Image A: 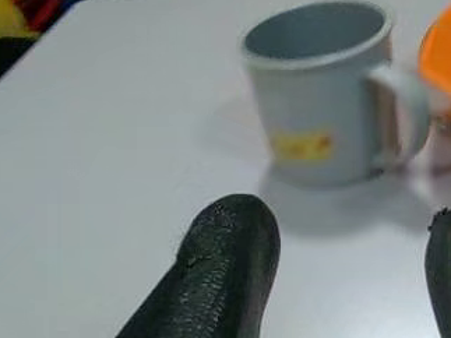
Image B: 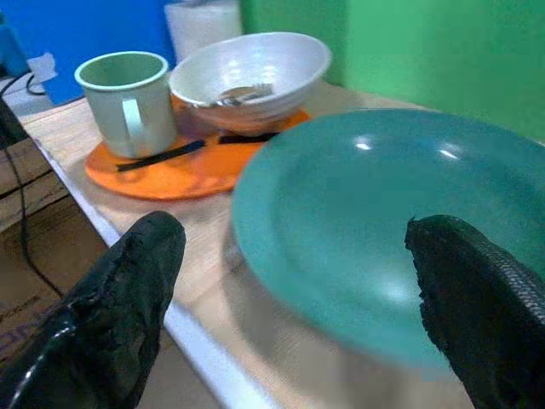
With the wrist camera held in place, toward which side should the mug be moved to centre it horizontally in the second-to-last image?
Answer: left
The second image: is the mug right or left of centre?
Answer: left
